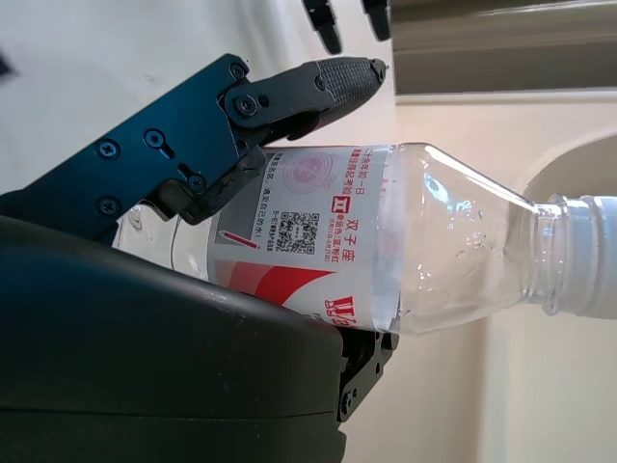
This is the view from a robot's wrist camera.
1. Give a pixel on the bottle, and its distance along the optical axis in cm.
x=386, y=251, 9 centimetres
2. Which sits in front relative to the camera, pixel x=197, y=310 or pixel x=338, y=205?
Pixel x=197, y=310.
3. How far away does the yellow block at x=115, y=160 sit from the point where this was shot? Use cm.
There isn't a yellow block in this view.
